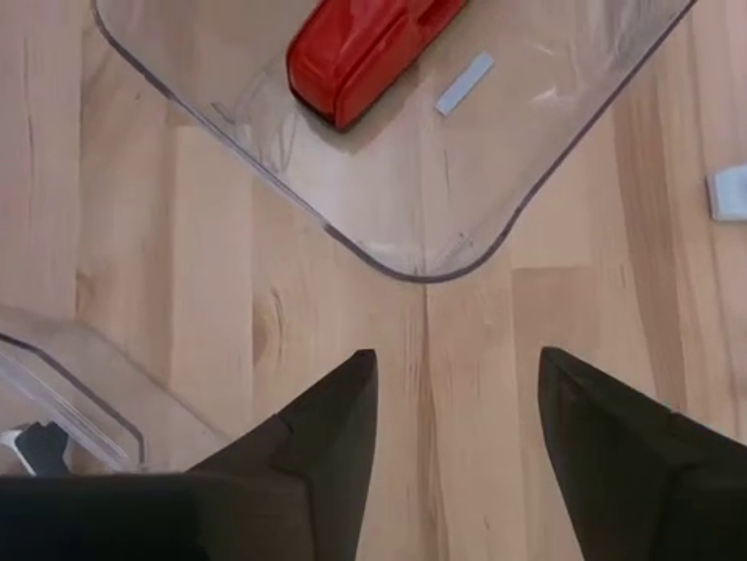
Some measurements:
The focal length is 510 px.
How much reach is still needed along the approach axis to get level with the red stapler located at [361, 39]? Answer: 15.9 centimetres
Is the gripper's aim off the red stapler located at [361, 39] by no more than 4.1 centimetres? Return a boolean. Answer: false
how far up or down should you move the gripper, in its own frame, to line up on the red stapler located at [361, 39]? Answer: up by 7.9 centimetres
